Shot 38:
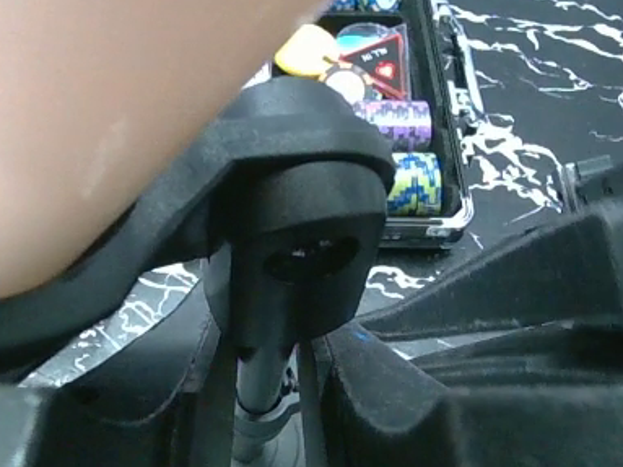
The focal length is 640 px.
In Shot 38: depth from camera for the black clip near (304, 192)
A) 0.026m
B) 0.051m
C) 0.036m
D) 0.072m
D)
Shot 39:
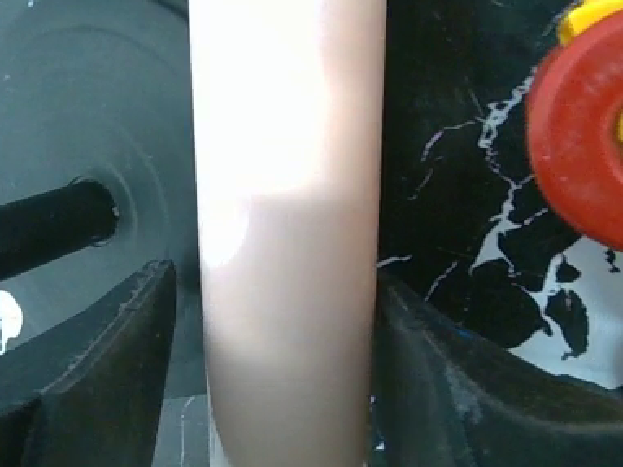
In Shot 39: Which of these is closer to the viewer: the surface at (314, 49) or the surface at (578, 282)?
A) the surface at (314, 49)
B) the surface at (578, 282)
A)
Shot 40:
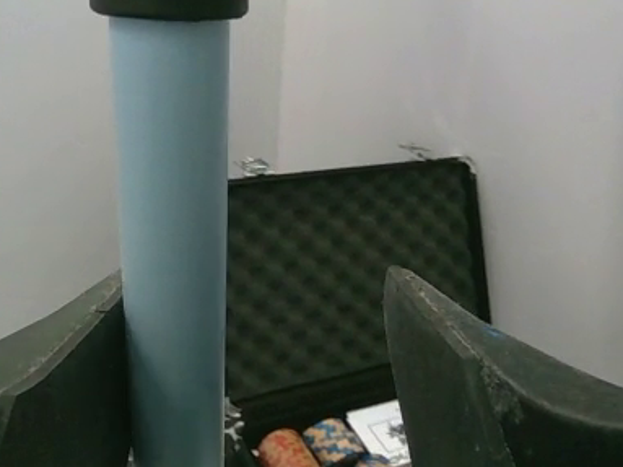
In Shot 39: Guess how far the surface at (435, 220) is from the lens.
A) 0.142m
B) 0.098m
A)
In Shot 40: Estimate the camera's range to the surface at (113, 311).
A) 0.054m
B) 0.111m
B)
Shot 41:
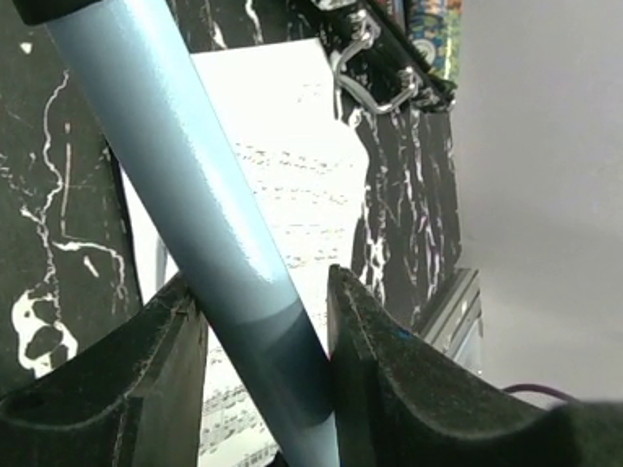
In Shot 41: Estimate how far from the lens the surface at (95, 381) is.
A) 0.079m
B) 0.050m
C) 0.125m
A)
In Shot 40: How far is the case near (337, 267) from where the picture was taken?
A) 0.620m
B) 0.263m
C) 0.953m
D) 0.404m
A)
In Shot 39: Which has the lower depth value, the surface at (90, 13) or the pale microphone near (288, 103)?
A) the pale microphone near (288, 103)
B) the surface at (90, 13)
A)
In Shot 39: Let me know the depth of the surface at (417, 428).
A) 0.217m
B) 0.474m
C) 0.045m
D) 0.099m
D)
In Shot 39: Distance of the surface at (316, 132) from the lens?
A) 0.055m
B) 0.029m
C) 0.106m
C)
